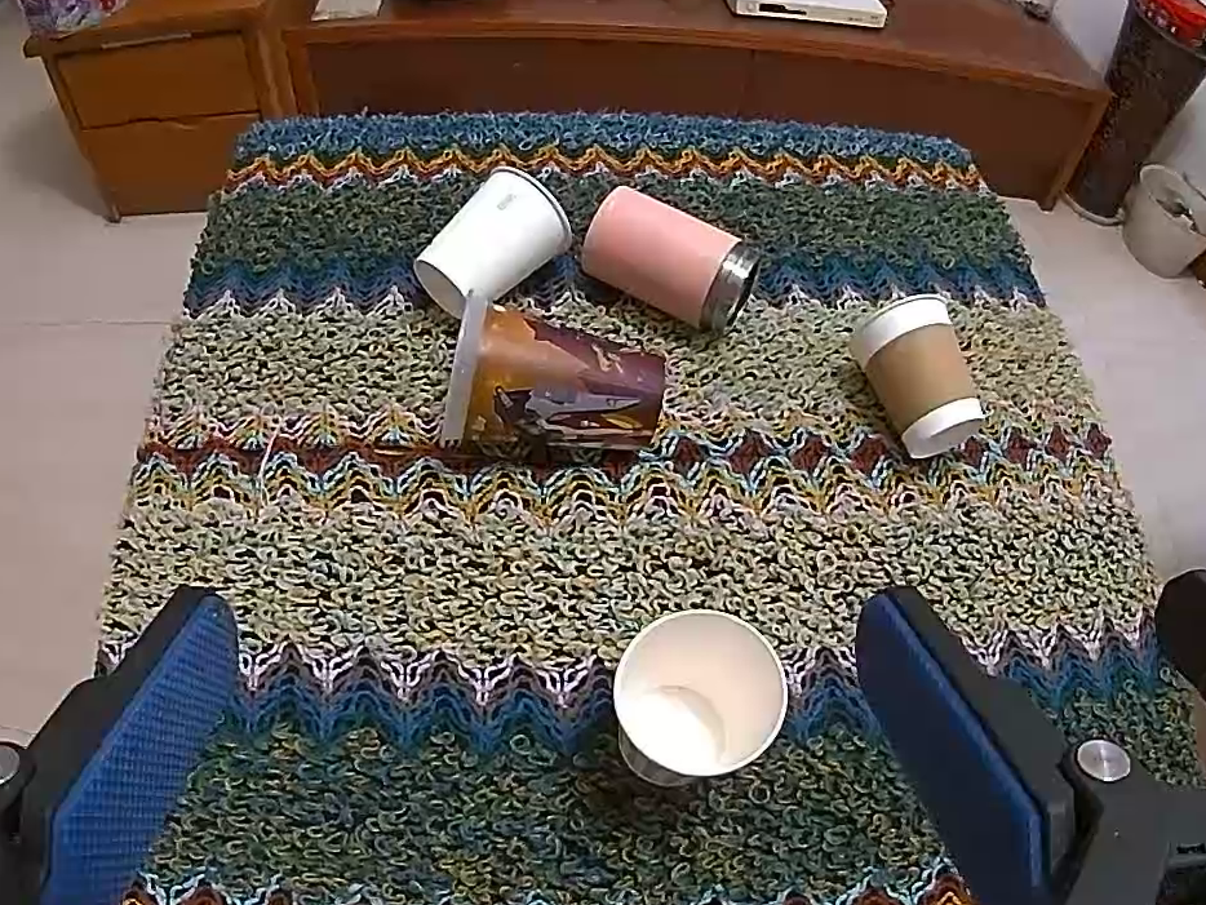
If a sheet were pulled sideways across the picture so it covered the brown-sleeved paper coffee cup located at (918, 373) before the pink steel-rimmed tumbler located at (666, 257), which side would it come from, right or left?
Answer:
right
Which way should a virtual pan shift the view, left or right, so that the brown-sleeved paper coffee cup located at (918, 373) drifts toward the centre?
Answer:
right
